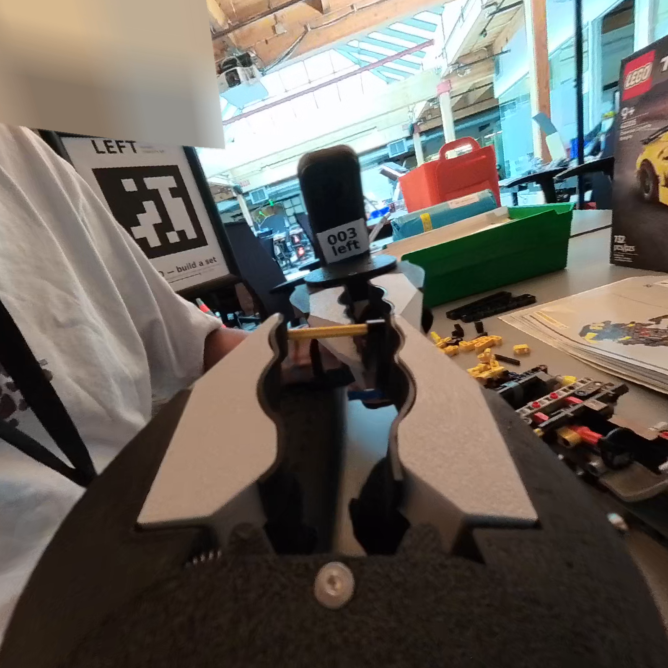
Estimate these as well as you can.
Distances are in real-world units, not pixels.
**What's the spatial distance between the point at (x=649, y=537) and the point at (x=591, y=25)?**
They're about 7129 millimeters apart.

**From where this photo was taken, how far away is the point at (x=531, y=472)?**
68 millimeters from the camera.

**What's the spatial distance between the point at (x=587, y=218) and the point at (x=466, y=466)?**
Roughly 1058 millimeters in a straight line.

